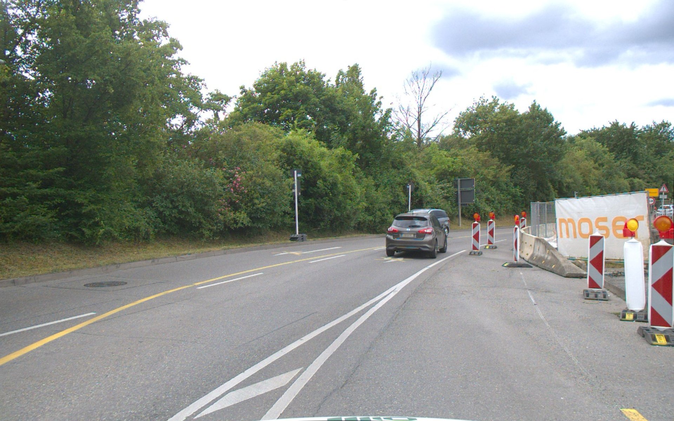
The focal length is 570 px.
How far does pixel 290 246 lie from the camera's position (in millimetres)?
23722

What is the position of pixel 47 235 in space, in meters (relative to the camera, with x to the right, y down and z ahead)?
(-8.22, 0.76, 15.81)

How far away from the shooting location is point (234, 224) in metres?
22.4

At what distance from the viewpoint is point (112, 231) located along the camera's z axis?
662 inches

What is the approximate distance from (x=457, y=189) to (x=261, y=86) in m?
16.9

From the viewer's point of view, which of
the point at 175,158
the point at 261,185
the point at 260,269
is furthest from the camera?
the point at 261,185

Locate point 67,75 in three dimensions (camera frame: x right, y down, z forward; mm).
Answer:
(-7204, -3294, 14842)

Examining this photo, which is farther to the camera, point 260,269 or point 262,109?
point 262,109

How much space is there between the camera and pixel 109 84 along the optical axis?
15326 mm

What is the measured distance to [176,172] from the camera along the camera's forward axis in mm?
19691

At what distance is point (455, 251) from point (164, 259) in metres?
11.7

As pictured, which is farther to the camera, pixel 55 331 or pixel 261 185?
pixel 261 185

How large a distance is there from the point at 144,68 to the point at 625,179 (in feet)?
239

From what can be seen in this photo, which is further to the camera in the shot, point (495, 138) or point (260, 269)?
point (495, 138)

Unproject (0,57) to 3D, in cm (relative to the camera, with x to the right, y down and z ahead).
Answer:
(-482, -201, 799)

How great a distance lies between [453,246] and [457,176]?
22.0 meters

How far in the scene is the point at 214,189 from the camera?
21101 mm

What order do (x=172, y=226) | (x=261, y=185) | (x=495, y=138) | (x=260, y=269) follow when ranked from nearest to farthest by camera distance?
(x=260, y=269), (x=172, y=226), (x=261, y=185), (x=495, y=138)

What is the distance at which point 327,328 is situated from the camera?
7648 mm

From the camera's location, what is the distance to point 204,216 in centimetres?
2129

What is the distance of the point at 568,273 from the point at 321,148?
67.7 ft

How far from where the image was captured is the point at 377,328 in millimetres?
7549

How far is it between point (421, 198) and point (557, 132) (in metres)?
22.6
